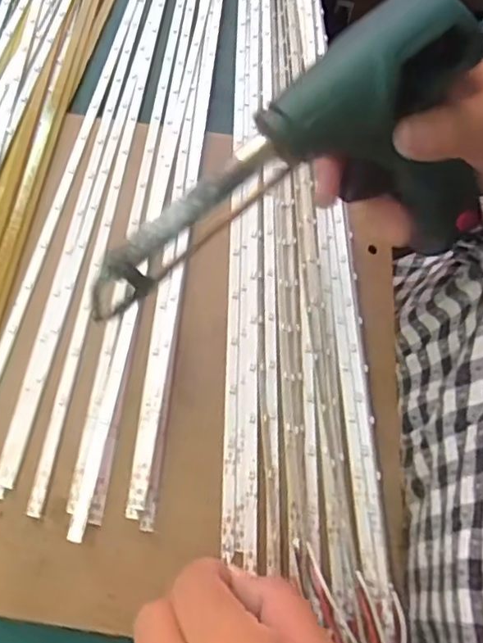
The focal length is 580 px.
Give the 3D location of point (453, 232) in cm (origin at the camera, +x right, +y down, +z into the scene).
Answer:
(10.8, -5.0, 31.6)

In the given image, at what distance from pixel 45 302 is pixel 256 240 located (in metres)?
0.123

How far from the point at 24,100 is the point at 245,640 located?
0.964ft

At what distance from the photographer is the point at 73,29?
349 millimetres

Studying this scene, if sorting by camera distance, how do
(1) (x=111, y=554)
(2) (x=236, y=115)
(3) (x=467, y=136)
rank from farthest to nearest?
1. (2) (x=236, y=115)
2. (1) (x=111, y=554)
3. (3) (x=467, y=136)

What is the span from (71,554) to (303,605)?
10.2 centimetres

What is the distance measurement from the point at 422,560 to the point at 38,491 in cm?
17.1

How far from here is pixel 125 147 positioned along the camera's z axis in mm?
339

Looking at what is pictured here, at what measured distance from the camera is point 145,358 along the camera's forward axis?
1.002 feet

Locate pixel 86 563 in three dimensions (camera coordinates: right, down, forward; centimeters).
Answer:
(-7.2, 10.4, 28.0)

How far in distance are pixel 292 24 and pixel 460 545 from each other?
315mm

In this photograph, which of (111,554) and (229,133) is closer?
(111,554)

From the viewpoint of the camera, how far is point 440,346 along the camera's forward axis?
0.297m

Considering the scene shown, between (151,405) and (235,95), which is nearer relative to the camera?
(151,405)

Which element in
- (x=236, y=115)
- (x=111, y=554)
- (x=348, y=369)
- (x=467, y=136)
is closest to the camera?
(x=467, y=136)

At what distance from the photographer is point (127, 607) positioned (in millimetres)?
278

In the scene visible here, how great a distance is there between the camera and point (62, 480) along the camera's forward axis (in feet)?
0.944

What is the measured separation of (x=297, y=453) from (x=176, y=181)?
6.36 inches

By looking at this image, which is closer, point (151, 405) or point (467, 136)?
point (467, 136)

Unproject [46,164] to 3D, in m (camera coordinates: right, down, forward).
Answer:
(-0.118, -0.095, 0.327)

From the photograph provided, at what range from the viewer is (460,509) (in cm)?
24.5

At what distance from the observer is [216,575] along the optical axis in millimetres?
255

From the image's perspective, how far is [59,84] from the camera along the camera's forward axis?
1.114 ft
